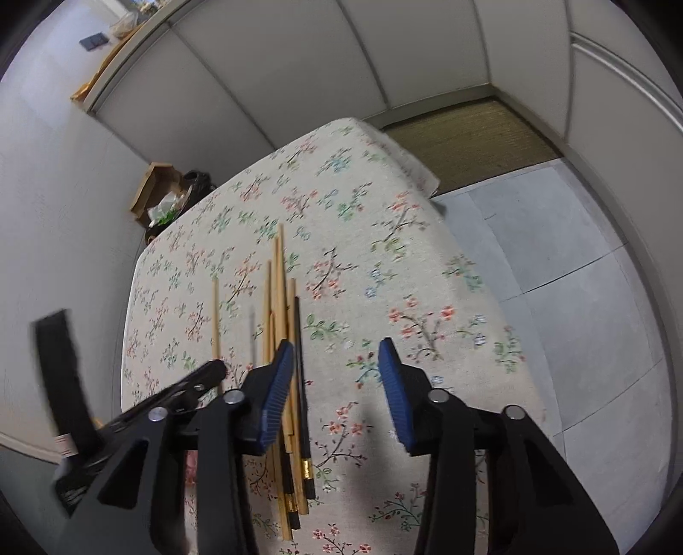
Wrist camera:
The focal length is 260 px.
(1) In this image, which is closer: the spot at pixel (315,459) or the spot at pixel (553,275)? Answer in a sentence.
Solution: Of the spot at pixel (315,459) and the spot at pixel (553,275), the lower depth value goes to the spot at pixel (315,459).
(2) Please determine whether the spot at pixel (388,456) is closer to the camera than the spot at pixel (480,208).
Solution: yes
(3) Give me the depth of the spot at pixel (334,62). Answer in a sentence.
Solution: The distance between the camera and the spot at pixel (334,62) comes out to 0.554 m.
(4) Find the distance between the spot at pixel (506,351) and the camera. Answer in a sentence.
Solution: The distance between the lens and the spot at pixel (506,351) is 0.166 m.
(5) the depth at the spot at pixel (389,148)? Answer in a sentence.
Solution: From the lens, the spot at pixel (389,148) is about 0.415 m away.
